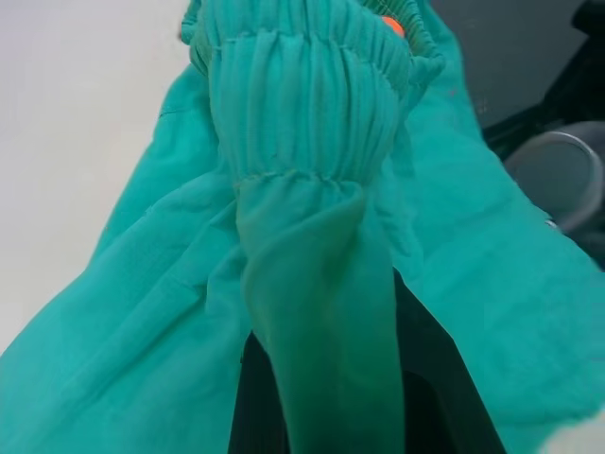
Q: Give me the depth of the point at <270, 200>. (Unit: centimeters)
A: 6.2 cm
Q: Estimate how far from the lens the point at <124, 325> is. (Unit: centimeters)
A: 10.2 cm
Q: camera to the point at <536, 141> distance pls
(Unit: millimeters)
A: 344 mm
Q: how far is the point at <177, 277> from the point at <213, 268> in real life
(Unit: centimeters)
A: 1.1 cm
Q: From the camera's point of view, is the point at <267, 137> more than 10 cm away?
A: No
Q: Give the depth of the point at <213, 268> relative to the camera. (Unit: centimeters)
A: 10.2 cm
